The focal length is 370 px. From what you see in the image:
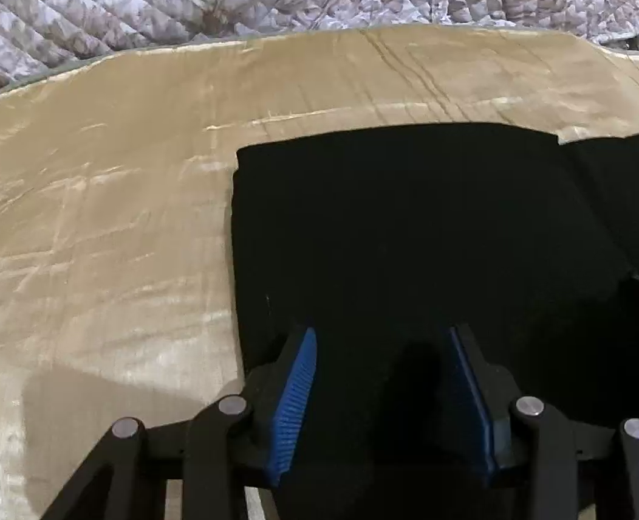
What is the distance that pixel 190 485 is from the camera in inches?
2.30

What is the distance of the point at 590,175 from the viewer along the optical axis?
18.8 centimetres

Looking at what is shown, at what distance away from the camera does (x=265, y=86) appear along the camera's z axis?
0.895 feet

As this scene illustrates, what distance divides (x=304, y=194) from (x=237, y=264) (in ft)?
0.15

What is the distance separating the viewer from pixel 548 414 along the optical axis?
67mm

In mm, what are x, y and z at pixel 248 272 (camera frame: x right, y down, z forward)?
(-29, 5, 153)

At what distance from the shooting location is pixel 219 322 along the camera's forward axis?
14.9 cm

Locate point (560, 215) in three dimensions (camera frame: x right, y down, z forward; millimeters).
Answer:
(124, -22, 164)

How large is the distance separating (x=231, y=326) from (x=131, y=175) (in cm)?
12.5

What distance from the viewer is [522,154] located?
0.18m

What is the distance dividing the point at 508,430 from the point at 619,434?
27mm

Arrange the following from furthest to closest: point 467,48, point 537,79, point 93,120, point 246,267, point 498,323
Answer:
1. point 467,48
2. point 537,79
3. point 93,120
4. point 246,267
5. point 498,323

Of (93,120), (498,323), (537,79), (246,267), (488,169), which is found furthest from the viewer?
(537,79)

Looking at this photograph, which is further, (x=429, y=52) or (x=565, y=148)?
(x=429, y=52)

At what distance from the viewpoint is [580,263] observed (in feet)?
0.49

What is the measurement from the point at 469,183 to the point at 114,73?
0.34 metres

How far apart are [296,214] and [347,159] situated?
0.04 m

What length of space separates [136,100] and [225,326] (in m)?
0.22

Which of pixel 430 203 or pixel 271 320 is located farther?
pixel 430 203

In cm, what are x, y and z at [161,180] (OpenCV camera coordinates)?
(-9.3, -4.4, 20.2)

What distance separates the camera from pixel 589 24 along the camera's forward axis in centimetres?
45.6

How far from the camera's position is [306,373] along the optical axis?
0.11 meters

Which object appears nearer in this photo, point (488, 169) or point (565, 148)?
point (488, 169)
